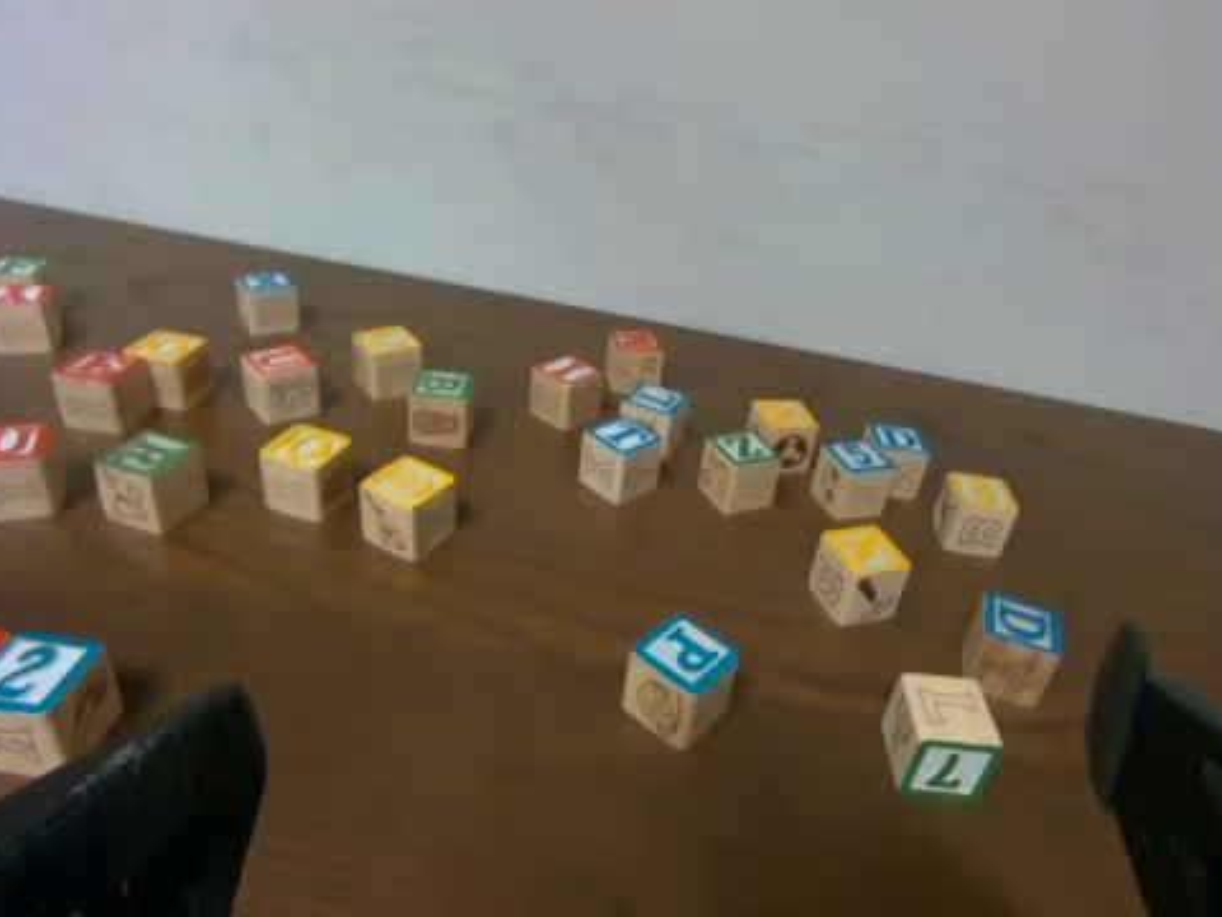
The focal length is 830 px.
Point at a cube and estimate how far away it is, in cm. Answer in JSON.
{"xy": [940, 734], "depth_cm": 28.0}
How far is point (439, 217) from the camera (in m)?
0.612
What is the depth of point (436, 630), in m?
0.331
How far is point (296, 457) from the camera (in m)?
0.366
